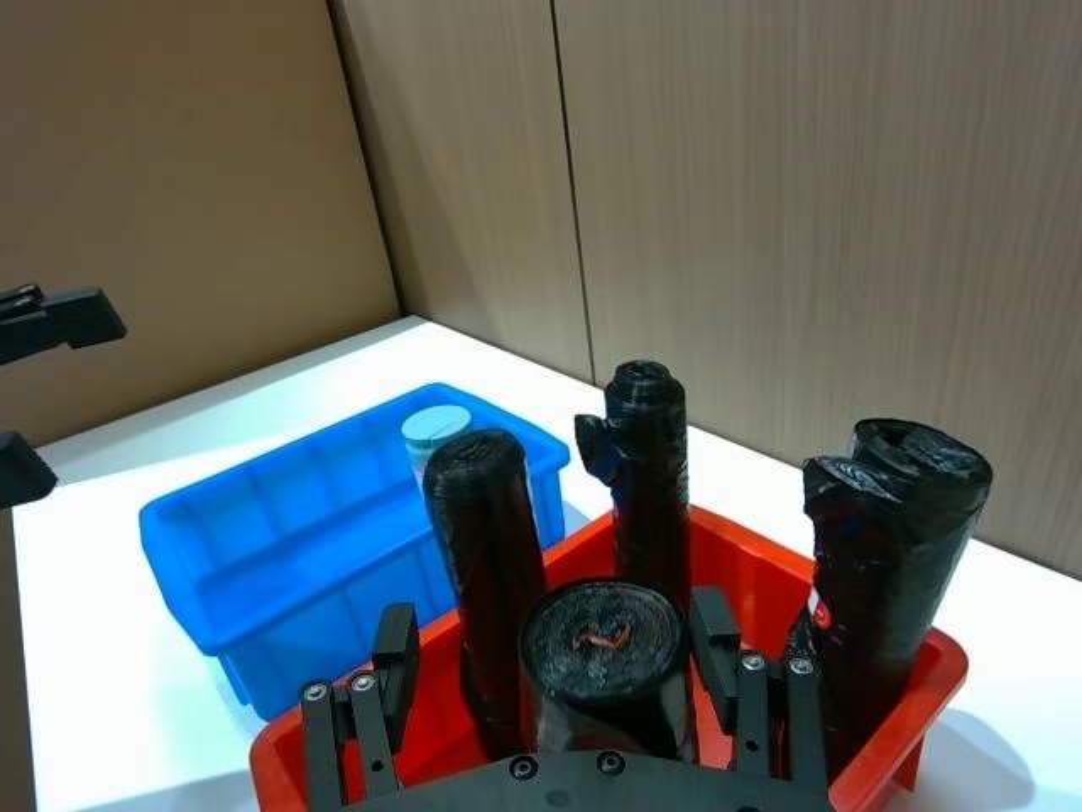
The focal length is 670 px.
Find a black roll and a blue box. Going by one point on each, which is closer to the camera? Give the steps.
Black roll: at (606, 663), depth ~ 16.7 cm
Blue box: at (279, 557), depth ~ 48.5 cm
Comparison: 16.7 < 48.5
Closer to the camera: black roll
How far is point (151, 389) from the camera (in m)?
0.796
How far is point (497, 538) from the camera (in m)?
0.260
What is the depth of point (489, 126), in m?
0.655
